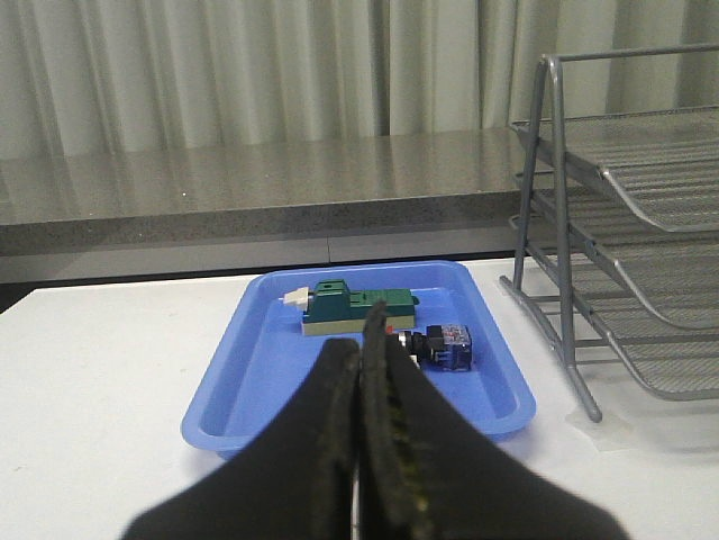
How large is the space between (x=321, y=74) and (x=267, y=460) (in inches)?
45.68

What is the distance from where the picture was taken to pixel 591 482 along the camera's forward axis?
37.0cm

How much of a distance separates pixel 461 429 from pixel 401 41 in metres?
1.151

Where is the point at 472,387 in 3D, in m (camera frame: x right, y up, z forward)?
(0.096, -0.122, 0.474)

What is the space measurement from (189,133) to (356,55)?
15.68 inches

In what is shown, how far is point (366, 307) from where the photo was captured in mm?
570

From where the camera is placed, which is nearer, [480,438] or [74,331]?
[480,438]

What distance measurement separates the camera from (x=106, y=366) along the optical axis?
0.559m

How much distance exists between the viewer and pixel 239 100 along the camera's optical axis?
118.2 centimetres

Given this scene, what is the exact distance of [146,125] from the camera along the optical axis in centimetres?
121.6

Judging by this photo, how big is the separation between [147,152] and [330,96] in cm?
42.3

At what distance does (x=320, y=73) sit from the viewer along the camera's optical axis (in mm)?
1161

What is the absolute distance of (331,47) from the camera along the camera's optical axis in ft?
3.847

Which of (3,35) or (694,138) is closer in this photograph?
(694,138)

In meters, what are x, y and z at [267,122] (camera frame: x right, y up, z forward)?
(-0.202, 0.268, 1.206)

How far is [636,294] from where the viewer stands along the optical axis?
0.368 m

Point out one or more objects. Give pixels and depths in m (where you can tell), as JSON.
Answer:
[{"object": "silver three-tier mesh rack", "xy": [629, 225]}, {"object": "green block", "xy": [358, 309], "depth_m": 0.571}, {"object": "blue tray", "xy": [260, 371], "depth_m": 0.520}, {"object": "button", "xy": [437, 343], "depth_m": 0.495}]

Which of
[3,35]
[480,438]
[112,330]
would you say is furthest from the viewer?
[3,35]
